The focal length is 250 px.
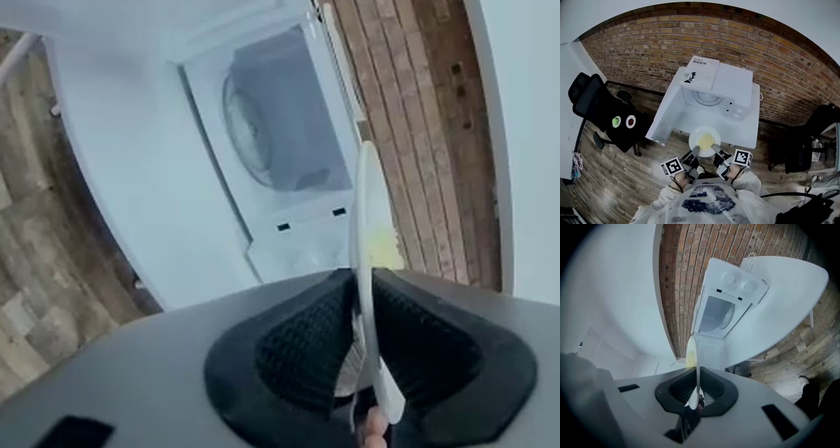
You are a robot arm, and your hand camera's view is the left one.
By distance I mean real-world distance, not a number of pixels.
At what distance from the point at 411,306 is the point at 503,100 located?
74.3 centimetres

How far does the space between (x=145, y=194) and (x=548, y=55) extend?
0.978 m

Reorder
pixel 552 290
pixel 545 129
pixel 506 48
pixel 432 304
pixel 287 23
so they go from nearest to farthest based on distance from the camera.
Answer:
pixel 432 304 < pixel 287 23 < pixel 506 48 < pixel 545 129 < pixel 552 290

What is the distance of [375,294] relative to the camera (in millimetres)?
101

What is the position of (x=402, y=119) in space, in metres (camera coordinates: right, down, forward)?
(0.371, -0.312, 0.677)

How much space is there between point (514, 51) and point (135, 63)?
33.50 inches

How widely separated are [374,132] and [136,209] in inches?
26.38

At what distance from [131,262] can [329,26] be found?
40.3cm

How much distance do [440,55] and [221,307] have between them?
84.3cm

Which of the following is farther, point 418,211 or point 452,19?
point 418,211

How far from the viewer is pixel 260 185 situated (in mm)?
492

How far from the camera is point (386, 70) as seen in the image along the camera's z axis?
2.018 ft

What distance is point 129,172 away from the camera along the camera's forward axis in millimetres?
300

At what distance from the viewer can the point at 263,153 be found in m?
0.534

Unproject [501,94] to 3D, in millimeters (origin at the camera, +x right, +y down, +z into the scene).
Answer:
(580, -318, 449)

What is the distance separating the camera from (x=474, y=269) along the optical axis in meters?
0.894

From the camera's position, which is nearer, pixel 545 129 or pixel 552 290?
pixel 545 129

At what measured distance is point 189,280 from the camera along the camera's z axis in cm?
36.4

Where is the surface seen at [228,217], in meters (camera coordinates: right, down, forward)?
(-0.091, -0.009, 0.477)

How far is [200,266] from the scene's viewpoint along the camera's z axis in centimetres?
39.1

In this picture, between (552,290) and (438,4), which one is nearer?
(438,4)

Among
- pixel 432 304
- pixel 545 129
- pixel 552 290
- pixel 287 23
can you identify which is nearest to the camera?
pixel 432 304

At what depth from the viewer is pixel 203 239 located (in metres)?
0.408
